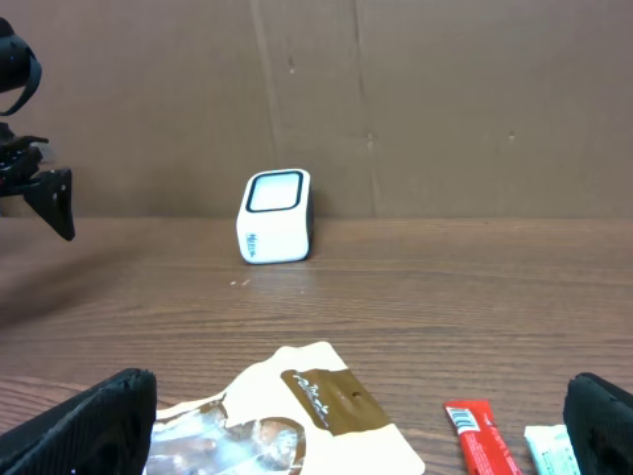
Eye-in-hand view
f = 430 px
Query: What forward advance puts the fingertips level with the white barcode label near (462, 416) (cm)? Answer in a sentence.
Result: The axial distance from the jaws to the white barcode label near (462, 416) is 15.1 centimetres.
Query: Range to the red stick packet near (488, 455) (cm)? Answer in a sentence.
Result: The camera's distance to the red stick packet near (488, 455) comes out to 26.4 centimetres.
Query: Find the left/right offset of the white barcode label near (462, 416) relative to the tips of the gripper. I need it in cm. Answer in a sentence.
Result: For the fingers to line up with the white barcode label near (462, 416), the hand should shift 7.0 centimetres to the right.
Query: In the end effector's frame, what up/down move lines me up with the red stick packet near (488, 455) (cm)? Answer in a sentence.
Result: The up/down move of the end effector in its own frame that lines it up with the red stick packet near (488, 455) is 16.3 centimetres down.
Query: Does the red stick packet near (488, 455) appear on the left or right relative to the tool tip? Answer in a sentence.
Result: Measured against the claw, the red stick packet near (488, 455) lies right.
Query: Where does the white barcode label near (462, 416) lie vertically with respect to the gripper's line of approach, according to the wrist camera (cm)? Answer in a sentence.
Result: Seen from the wrist camera, the white barcode label near (462, 416) sits off the gripper axis vertically, at 17.1 centimetres down.
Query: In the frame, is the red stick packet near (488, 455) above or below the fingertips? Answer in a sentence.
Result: In the frame, the red stick packet near (488, 455) is below the fingertips.
